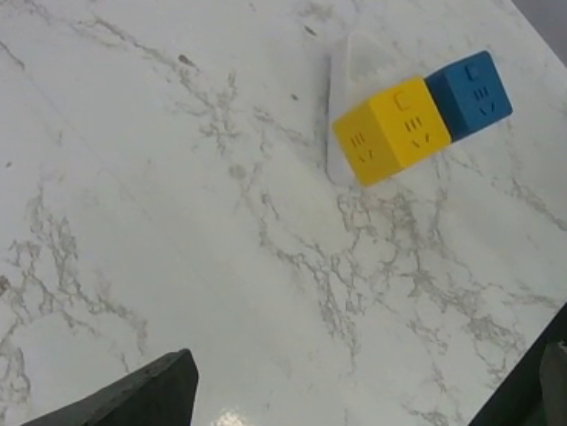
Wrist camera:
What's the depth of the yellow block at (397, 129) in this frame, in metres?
0.451 m
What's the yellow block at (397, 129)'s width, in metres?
0.056 m
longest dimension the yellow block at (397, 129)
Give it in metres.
0.081 m
